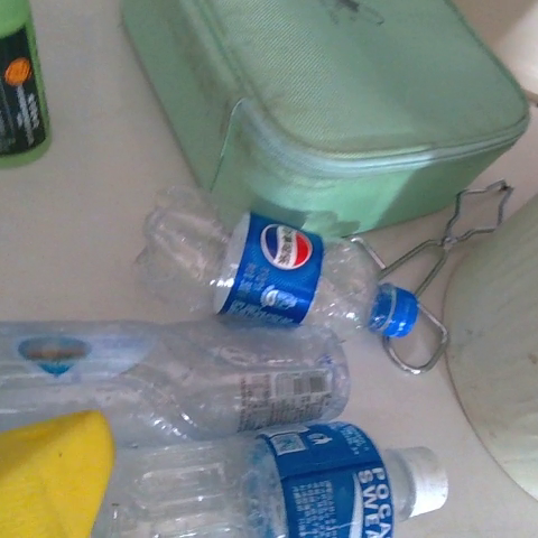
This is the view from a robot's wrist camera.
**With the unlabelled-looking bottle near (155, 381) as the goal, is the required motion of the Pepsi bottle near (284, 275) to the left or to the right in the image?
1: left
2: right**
1

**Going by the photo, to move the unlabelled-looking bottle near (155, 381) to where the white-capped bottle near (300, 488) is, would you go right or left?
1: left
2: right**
2

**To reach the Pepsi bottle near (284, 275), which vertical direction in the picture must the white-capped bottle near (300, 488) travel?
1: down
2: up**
2

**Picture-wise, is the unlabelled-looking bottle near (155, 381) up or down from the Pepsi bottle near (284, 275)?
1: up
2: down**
2

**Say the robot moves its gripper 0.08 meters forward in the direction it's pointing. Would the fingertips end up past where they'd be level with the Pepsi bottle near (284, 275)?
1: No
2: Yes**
1

